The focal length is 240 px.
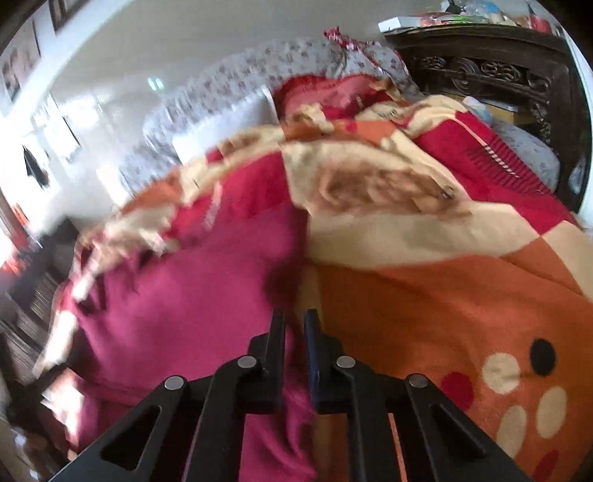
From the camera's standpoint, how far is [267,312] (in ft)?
0.48

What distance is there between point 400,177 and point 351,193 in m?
0.08

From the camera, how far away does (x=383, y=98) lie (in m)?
0.59

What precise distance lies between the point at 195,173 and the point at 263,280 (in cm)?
41.8

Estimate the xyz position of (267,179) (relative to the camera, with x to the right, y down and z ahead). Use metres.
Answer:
(-0.042, -0.092, 0.339)

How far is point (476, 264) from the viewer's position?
0.520 feet

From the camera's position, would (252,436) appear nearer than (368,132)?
Yes

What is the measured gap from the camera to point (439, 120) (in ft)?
1.10

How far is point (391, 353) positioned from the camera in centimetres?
13.8

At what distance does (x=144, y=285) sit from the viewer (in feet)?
0.78

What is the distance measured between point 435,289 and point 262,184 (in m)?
0.26

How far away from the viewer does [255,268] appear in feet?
0.55

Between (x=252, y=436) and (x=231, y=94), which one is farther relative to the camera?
(x=231, y=94)

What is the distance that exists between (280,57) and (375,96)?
400 millimetres

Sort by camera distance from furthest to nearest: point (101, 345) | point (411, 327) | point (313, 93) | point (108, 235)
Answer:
point (313, 93)
point (108, 235)
point (101, 345)
point (411, 327)

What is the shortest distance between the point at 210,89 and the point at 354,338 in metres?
0.94

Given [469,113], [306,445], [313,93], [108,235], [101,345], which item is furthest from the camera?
[313,93]

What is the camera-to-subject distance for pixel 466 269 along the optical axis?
159mm

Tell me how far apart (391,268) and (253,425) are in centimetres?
14.9

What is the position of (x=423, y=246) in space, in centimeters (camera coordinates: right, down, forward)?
(10.7, 0.3, 17.9)

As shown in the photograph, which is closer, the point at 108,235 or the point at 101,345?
the point at 101,345

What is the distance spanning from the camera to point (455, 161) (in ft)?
0.95

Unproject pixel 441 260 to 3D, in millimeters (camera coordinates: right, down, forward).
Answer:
(120, 14, 168)
